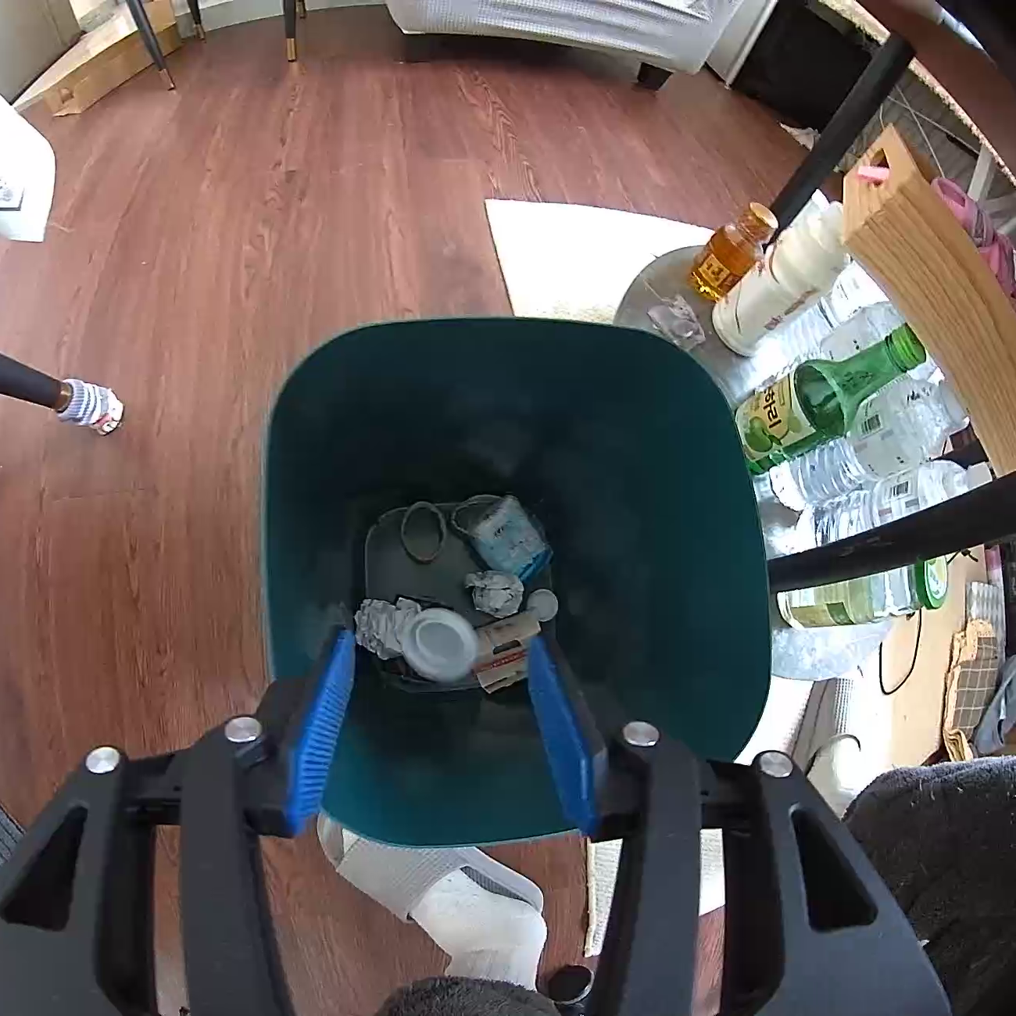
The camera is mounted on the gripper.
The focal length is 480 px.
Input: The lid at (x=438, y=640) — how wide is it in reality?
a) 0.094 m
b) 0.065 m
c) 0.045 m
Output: b)
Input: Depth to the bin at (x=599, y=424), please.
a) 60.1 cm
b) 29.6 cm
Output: b)
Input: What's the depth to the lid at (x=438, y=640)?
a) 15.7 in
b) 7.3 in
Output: a)
